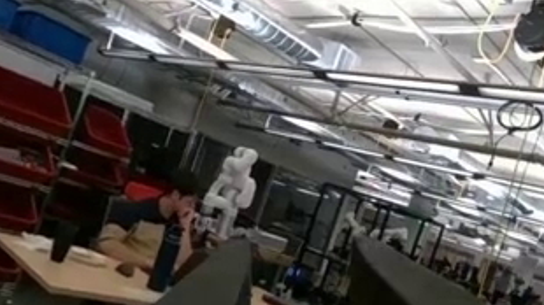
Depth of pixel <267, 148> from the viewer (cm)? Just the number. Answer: 579.8
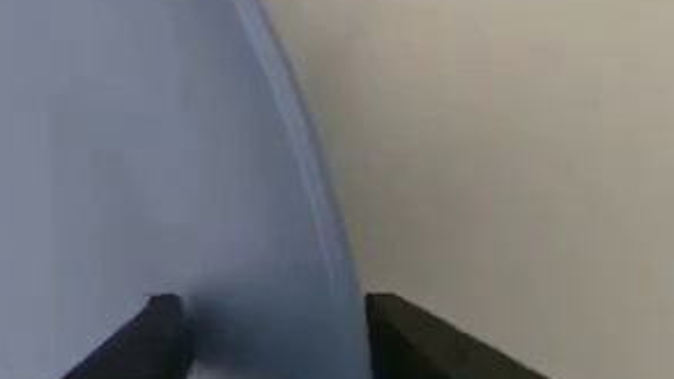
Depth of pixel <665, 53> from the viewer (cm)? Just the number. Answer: 13.9
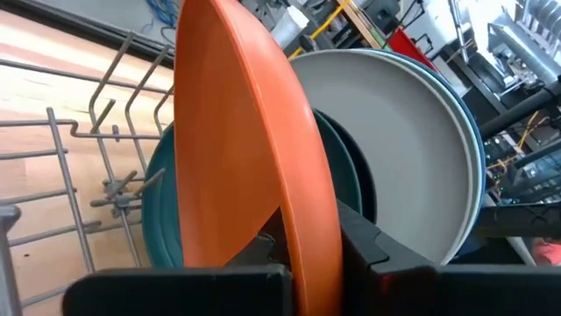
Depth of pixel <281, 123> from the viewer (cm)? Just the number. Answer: 6.8
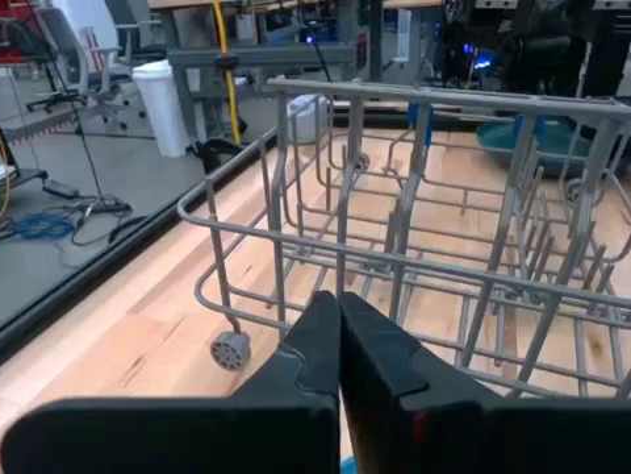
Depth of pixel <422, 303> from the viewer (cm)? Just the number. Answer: 32.5
